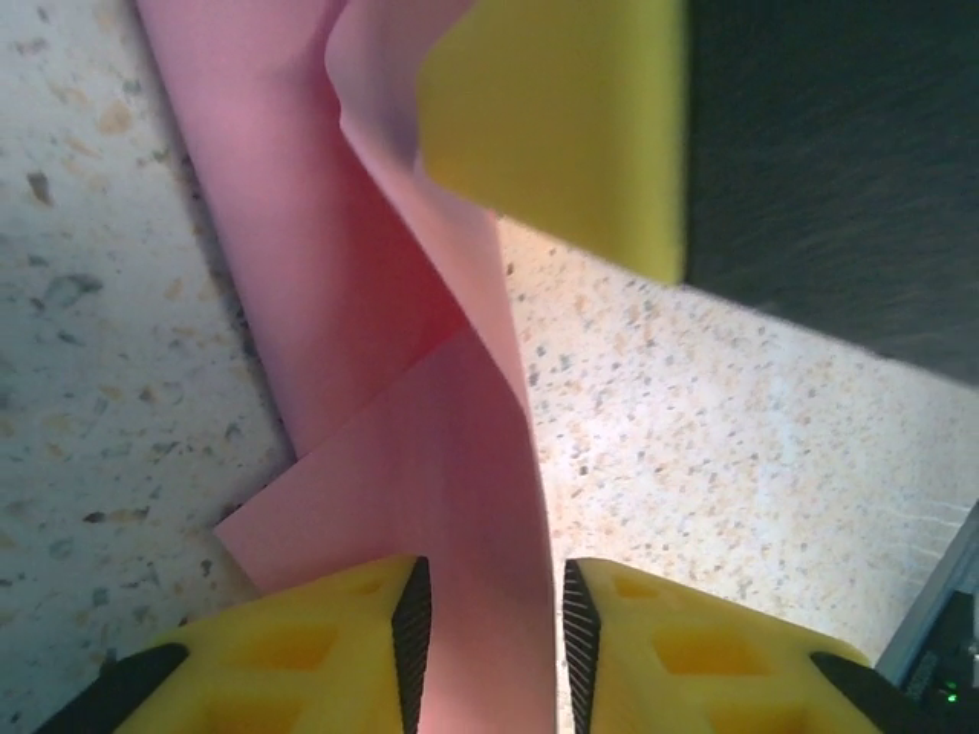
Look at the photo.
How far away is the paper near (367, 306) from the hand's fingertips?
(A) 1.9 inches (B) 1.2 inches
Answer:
(A)
